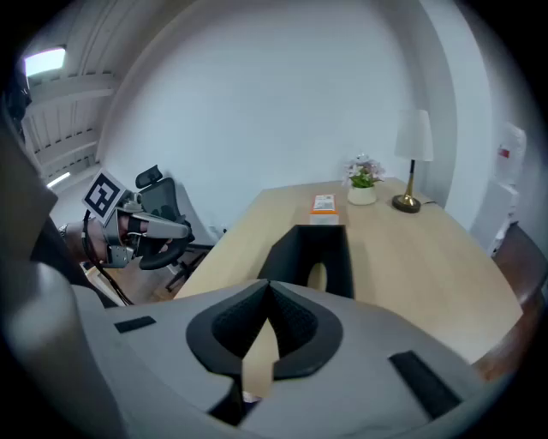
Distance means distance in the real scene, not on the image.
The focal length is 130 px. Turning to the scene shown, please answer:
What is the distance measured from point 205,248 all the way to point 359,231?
157.6 centimetres

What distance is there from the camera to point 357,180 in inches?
17.97

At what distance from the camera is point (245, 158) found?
0.858 m

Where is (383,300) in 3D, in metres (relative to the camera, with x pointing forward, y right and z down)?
(0.189, 0.220, 0.164)

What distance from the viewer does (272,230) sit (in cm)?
49.7

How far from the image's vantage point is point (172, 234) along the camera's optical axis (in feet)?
0.529

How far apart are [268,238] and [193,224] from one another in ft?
4.169

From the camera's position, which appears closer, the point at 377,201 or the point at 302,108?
the point at 377,201

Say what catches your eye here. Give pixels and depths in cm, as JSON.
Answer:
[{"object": "container", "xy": [312, 256], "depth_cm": 32.7}, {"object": "box", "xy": [323, 206], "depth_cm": 40.6}]

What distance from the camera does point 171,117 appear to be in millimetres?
748

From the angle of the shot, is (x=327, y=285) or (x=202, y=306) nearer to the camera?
(x=202, y=306)

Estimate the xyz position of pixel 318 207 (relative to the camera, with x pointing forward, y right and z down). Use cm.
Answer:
(40.9, 14.7, -4.0)

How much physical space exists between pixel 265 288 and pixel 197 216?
4.661 ft

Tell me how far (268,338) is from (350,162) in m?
0.630

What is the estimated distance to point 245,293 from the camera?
0.083 meters

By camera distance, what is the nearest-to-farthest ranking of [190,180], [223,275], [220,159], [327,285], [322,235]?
[327,285] → [322,235] → [223,275] → [220,159] → [190,180]

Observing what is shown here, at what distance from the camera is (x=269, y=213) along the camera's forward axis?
61.5cm

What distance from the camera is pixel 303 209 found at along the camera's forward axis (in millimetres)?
579
